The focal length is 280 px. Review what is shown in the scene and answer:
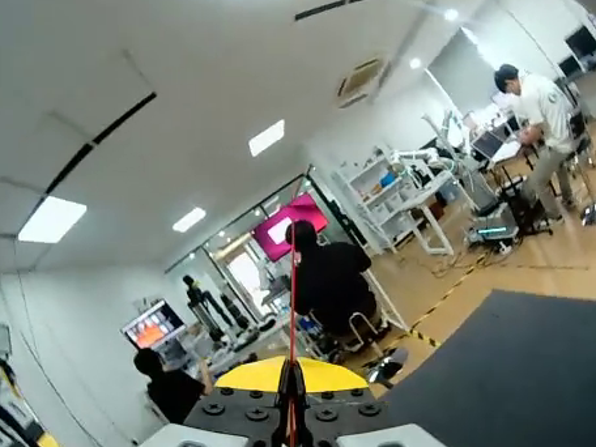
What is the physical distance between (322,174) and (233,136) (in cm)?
224.6

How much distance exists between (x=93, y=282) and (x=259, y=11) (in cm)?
390.3

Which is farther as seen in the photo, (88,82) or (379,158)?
(379,158)

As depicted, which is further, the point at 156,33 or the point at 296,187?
the point at 296,187

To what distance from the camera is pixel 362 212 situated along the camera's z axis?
4.91 m

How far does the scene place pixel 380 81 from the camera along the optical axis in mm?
4223

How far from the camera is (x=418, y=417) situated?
407mm

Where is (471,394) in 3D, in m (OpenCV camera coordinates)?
(0.333, 0.316, 0.371)

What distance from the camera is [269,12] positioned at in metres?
1.61

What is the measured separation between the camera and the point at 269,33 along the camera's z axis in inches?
72.97

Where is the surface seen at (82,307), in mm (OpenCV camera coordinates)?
(-2718, 1019, 2575)

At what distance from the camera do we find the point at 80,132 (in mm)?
1387

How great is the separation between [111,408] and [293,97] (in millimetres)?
4170

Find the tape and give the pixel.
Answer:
(292, 299)

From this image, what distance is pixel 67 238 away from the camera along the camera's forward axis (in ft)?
7.40

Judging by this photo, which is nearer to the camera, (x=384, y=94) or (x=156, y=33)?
(x=156, y=33)

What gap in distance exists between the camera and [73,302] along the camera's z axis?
2.46 m

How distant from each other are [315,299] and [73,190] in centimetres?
220.9
